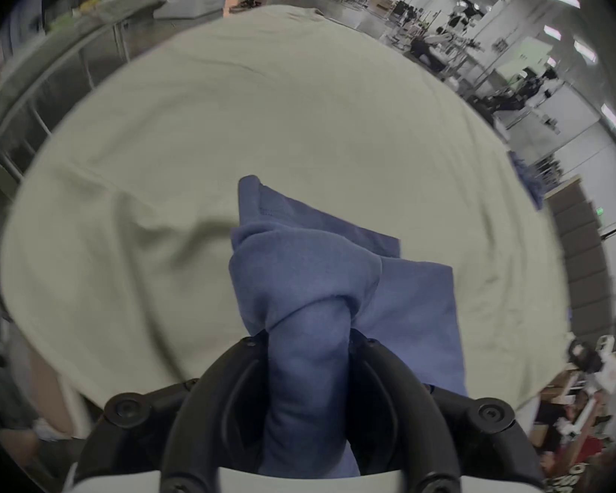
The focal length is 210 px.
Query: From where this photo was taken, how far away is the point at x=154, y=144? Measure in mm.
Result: It's roughly 162 mm from the lens.
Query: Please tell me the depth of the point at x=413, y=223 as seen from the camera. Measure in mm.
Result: About 234 mm from the camera.
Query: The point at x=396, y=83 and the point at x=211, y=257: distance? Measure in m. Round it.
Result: Looks like 0.56 m.
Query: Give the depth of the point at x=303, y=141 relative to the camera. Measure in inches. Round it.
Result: Somewhere near 9 in.
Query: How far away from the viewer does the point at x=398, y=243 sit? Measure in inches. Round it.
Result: Somewhere near 8 in.
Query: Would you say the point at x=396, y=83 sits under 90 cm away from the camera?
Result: Yep.
